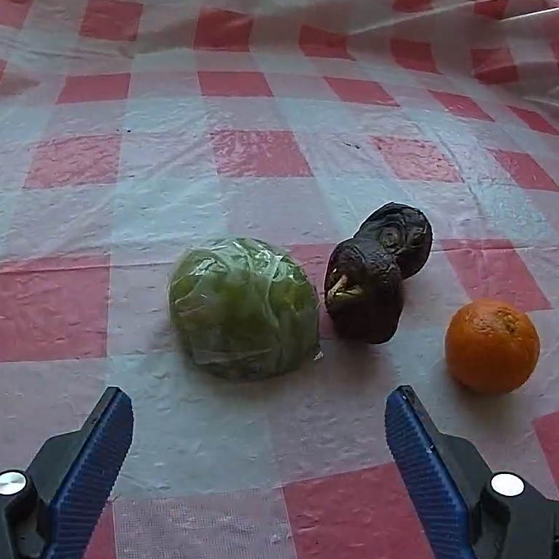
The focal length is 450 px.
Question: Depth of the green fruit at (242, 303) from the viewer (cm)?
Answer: 15.2

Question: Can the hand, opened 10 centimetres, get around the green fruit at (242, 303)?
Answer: yes

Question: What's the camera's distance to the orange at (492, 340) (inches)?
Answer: 6.0

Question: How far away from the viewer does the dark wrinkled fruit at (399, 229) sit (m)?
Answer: 0.199

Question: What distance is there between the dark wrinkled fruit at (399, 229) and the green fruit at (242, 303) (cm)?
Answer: 9.1

